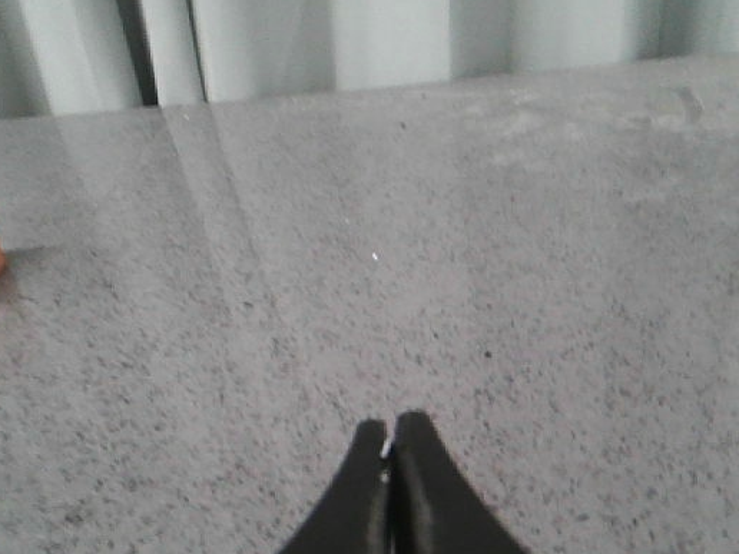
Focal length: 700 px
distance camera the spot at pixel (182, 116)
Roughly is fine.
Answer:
I'd estimate 631 millimeters.
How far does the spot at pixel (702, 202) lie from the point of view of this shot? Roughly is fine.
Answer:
About 396 millimeters from the camera.
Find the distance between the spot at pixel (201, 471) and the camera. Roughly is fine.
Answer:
261 millimeters or so.
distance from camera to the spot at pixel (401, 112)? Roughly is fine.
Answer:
About 586 millimeters from the camera.
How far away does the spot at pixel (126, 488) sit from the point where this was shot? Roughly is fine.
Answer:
It's 258 millimeters away.
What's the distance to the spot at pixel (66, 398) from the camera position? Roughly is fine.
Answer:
Roughly 306 millimeters from the viewpoint.
